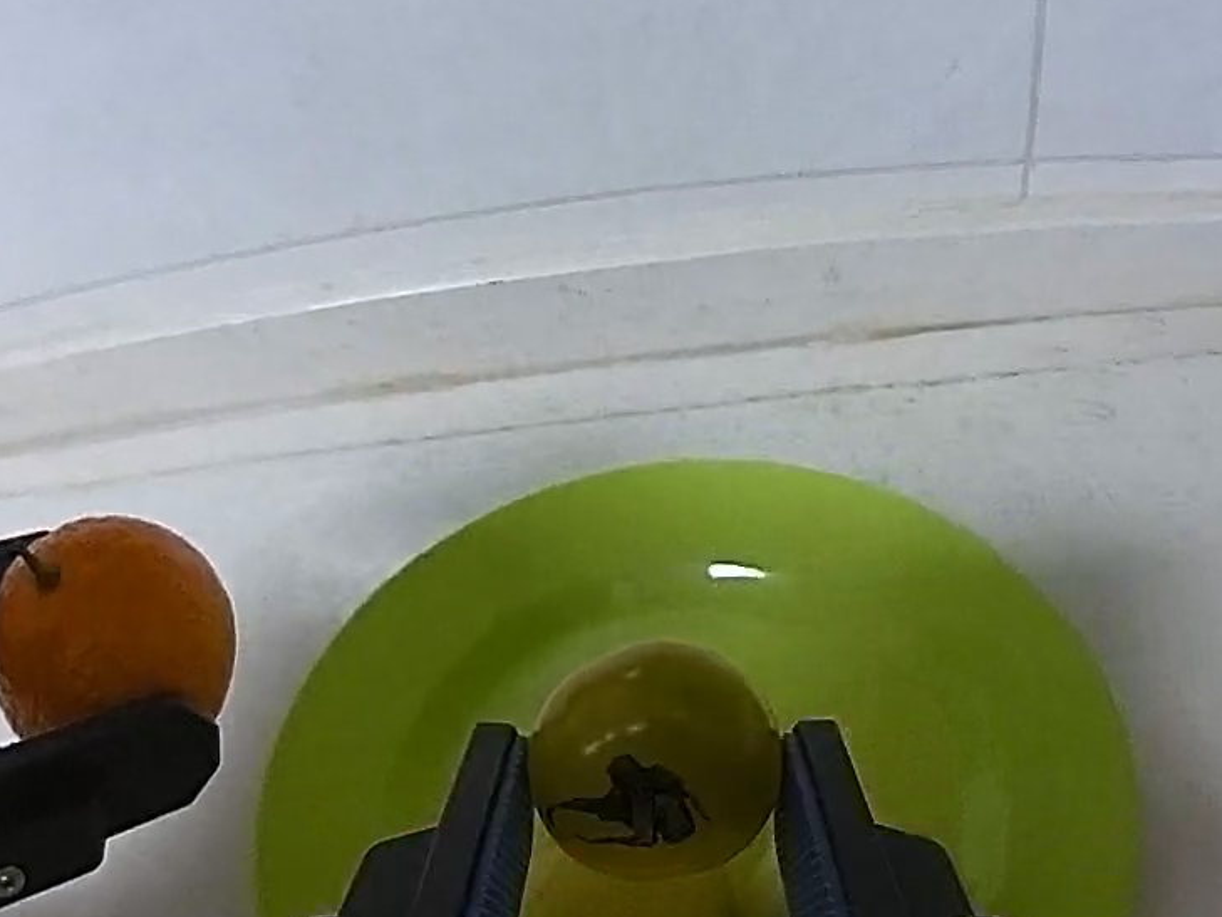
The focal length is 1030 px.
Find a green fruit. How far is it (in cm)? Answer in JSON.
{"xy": [651, 760], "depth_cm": 11.0}
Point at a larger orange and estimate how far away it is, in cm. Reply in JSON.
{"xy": [111, 609], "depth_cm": 13.0}
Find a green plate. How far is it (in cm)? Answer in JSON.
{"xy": [874, 617], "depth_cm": 28.4}
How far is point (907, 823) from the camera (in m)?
0.242
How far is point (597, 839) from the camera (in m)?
0.112
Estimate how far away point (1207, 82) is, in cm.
33.0
